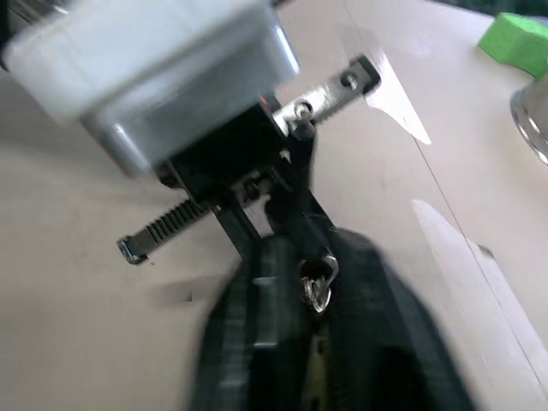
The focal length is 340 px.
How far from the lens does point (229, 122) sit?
8.1 cm

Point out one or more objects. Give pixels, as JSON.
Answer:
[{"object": "grid pouch", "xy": [369, 342]}]

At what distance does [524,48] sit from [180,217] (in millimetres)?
541

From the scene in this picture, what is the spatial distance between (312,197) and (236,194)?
0.075ft

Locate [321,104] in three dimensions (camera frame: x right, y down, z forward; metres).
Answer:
(0.015, -0.030, 0.100)

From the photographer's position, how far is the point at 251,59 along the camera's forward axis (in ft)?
0.220

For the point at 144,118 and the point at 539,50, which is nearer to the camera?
the point at 144,118

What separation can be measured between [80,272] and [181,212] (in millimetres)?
81

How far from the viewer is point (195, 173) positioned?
0.294 feet

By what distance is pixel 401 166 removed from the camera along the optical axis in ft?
0.882

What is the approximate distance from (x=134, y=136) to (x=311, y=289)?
49 mm

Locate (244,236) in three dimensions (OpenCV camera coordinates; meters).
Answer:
(-0.007, 0.009, 0.100)

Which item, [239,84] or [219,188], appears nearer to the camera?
[239,84]

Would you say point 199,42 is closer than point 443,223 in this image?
Yes

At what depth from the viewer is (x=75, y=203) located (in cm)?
17.6

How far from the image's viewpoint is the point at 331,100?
0.328 feet

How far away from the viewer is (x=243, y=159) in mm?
91

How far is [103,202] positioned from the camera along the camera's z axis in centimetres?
18.0
